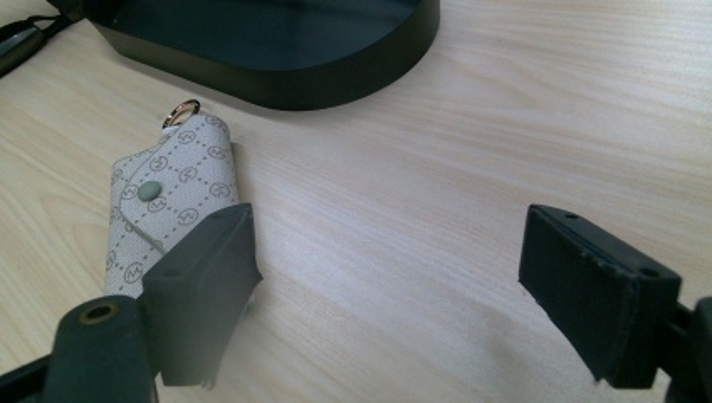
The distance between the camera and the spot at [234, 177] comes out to seven inches.
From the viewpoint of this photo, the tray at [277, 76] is seven inches away.
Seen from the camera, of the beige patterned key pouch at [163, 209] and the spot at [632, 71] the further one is the spot at [632, 71].
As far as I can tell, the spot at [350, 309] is six inches from the camera.
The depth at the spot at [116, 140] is nine inches.
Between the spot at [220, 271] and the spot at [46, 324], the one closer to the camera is the spot at [220, 271].
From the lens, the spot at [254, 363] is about six inches away.
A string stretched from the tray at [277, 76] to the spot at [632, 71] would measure seven inches.
